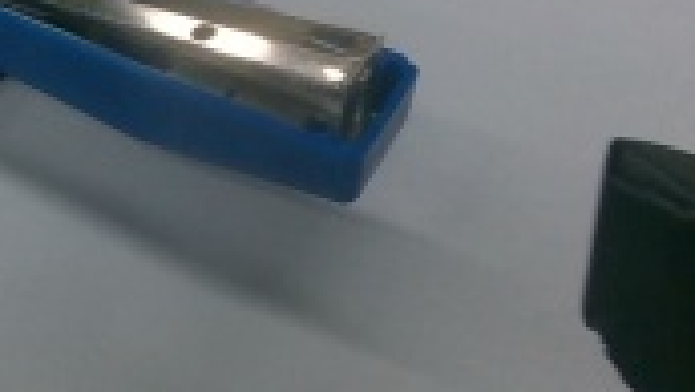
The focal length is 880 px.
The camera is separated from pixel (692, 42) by 20.6cm.
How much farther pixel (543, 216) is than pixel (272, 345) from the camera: 2.5cm.
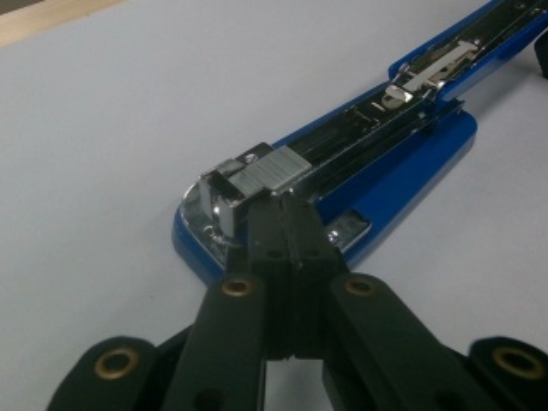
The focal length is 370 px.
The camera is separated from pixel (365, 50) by 21.9cm.
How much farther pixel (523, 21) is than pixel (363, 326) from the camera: 11.1cm.
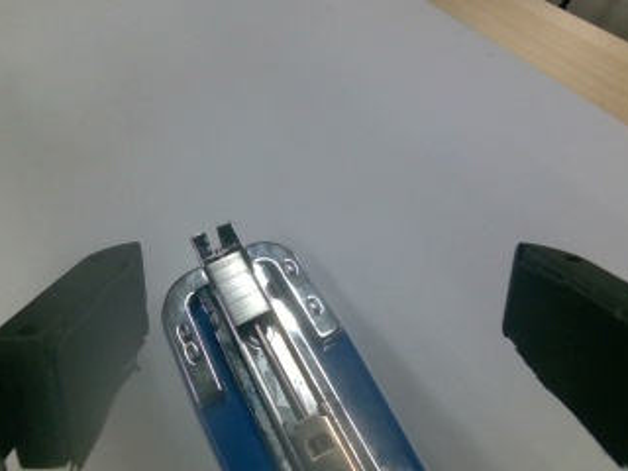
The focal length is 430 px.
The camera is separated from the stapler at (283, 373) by 12.4cm.
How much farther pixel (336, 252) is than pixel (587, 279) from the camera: 10.2cm.
